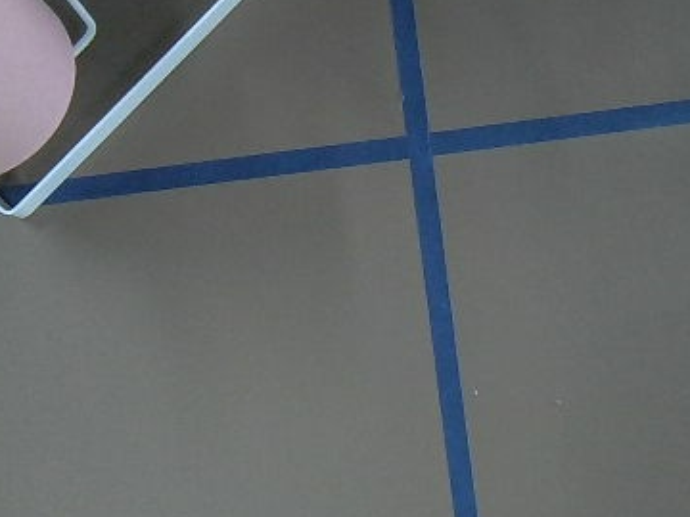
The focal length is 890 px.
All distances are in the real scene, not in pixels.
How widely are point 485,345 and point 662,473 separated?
0.093 m

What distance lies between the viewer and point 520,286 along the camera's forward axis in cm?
37.5

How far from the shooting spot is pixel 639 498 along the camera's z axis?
1.202ft

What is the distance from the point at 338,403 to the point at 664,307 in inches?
5.68

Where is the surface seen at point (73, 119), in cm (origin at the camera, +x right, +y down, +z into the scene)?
(-11.3, -5.8, 38.9)

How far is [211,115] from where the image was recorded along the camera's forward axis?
0.387 m

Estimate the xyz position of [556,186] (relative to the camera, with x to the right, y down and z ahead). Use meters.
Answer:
(0.090, -0.030, 0.376)

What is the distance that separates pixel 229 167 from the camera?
1.265 ft

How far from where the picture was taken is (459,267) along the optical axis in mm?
377

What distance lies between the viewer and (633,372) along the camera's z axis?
37.0 centimetres

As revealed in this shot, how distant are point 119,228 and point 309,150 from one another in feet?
0.285

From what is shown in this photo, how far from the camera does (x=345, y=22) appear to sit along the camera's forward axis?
0.386 metres

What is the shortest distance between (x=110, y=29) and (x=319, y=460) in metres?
0.202

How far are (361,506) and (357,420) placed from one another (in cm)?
3.7

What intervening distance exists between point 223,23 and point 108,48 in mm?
49

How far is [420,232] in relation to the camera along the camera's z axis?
1.243ft

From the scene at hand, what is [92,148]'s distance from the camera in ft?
1.271

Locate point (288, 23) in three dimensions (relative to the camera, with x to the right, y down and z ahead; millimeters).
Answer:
(-23, -98, 387)
